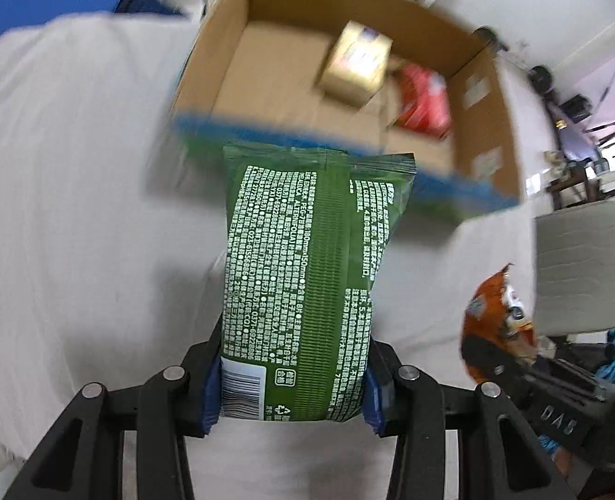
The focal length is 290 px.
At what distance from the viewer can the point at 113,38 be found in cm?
24.5

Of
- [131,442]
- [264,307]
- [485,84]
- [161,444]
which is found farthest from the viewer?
[485,84]

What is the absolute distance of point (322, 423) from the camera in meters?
0.254

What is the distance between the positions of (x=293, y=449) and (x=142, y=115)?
1.283 feet

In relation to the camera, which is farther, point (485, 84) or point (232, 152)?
point (485, 84)

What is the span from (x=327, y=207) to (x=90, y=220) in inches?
10.29

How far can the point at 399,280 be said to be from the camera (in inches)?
11.45

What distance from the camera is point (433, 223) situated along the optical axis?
308 millimetres

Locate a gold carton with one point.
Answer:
[357,62]

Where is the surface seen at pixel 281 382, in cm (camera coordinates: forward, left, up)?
(8.0, 0.7, -4.0)

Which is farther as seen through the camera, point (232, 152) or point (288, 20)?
point (288, 20)

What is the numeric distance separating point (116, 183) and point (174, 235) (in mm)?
87

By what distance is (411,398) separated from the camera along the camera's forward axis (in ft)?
0.218

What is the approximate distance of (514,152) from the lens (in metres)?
0.206

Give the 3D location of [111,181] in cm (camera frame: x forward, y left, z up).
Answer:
(23.4, 19.8, 6.9)

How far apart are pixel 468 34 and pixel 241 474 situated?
55.3 cm

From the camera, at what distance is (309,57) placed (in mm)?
286

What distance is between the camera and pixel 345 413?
8.4cm
